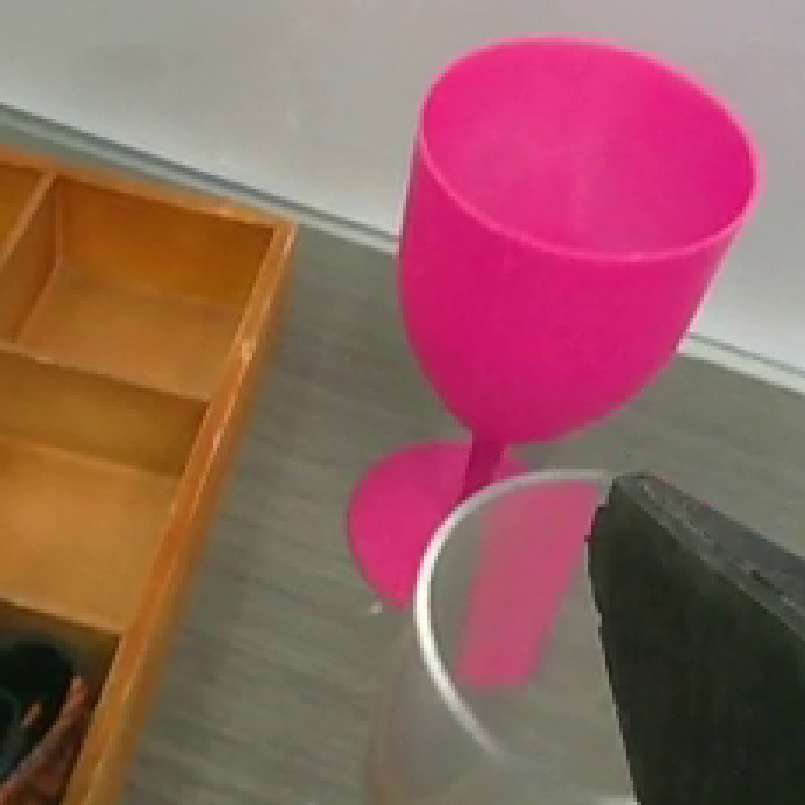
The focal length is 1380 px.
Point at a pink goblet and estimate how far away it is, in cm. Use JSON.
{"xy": [582, 183], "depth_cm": 38.0}
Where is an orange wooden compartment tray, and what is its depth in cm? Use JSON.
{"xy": [5, 348], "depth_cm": 43.1}
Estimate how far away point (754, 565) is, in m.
0.11
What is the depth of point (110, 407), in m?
0.44
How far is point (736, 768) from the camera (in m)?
0.11
